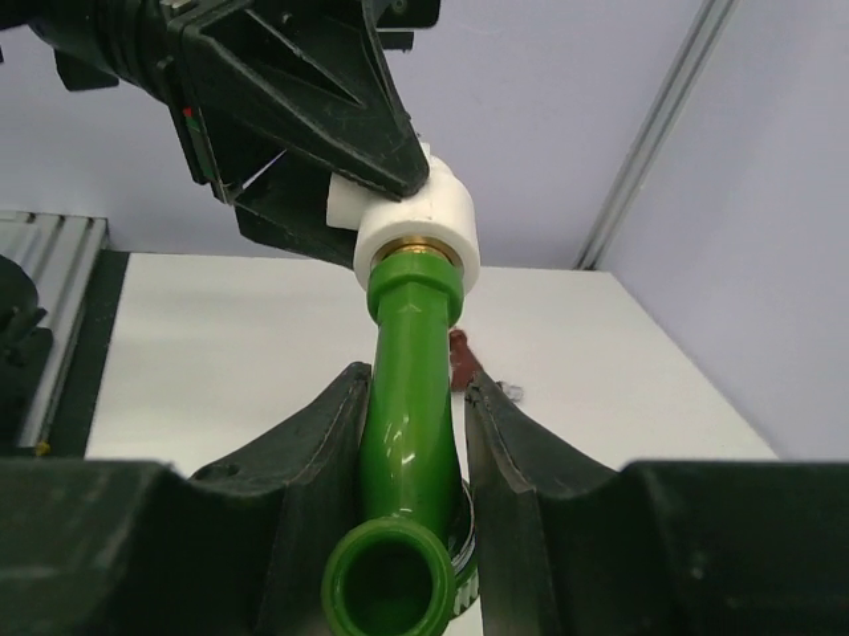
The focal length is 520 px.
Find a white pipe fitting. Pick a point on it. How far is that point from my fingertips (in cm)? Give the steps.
Where the fingertips would meet: pixel (416, 380), depth: about 14.9 cm
White pipe fitting: pixel (438, 215), depth: about 14.9 cm
Ahead = object depth - fingertip depth = 14.9 - 14.9 = 0.0 cm
Right of the fingertips: about 0.6 cm
Down from the fingertips: about -4.7 cm
Distance = sqrt(ahead^2 + right^2 + down^2) = sqrt(0.0^2 + 0.6^2 + (-4.7)^2) = 4.7 cm
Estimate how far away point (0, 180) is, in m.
0.575
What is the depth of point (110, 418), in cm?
42.5
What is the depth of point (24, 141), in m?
0.555
